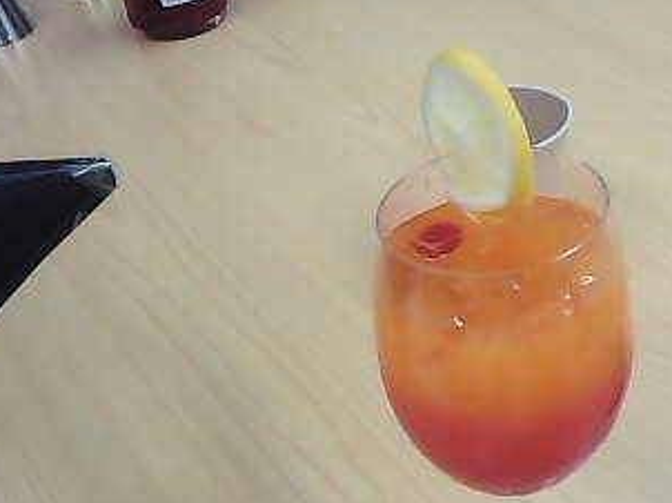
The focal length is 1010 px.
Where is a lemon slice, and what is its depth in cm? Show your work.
Pixel: (472, 121)
Opposite edges: (446, 49), (504, 205)
Apparent size = sqrt((504 - 446)**2 + (205 - 49)**2) = 166 px
Actual size ~ 4.8 cm
Depth = focal length * actual size / apparent size = 1010 * 4.8 / 166 = 29.2 cm
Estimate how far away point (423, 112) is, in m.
0.313
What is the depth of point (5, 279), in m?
0.371
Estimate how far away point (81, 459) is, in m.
0.508
